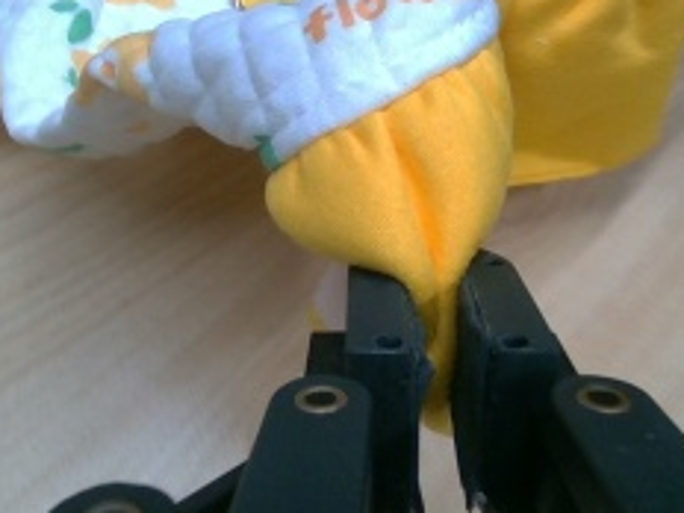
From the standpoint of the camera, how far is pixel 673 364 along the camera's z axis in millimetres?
207

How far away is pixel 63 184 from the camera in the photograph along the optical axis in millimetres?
199

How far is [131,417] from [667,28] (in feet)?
0.57

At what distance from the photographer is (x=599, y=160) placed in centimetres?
20.4

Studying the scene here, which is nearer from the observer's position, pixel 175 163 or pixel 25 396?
pixel 25 396

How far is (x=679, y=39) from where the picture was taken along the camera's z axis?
0.17 m

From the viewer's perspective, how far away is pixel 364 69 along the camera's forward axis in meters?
0.10

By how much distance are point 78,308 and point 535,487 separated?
140 millimetres

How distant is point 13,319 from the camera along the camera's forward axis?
0.17 metres

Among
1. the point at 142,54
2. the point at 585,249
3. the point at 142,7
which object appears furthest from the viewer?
the point at 585,249

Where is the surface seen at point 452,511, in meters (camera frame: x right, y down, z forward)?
(0.029, 0.067, 0.167)

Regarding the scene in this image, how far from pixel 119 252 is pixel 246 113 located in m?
0.10

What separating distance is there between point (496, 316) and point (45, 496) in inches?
4.84

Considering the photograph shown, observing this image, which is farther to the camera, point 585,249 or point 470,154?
point 585,249

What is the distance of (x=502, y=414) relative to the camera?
7.8 centimetres

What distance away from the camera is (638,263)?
0.744 feet

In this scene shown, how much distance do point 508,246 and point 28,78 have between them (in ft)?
0.51

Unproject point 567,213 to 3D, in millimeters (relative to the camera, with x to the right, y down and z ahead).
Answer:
(83, -16, 234)

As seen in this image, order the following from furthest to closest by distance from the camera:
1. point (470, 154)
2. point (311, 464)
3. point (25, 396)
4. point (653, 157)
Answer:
point (653, 157) > point (25, 396) > point (470, 154) > point (311, 464)

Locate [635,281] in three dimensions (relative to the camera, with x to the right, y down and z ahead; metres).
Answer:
(0.104, 0.009, 0.222)

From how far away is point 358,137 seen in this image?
9.7 centimetres

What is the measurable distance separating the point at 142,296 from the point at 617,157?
15.3 centimetres

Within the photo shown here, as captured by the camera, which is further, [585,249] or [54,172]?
[585,249]
